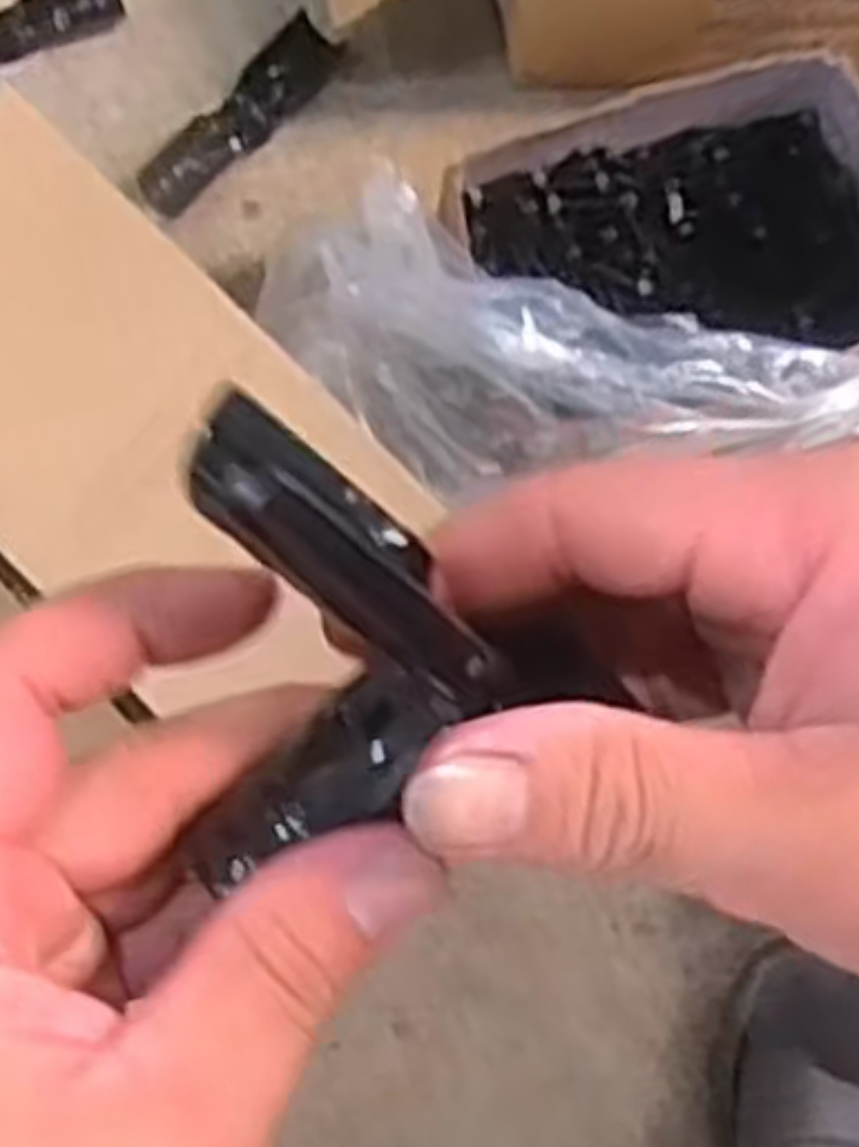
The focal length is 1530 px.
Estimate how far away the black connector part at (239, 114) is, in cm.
78.6
